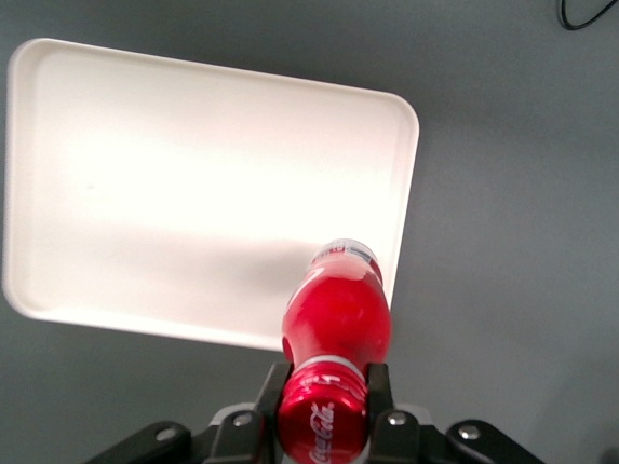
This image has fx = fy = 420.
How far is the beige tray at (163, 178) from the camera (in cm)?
40.6
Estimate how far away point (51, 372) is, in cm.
41.7
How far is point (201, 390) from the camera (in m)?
0.427
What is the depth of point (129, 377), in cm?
42.1
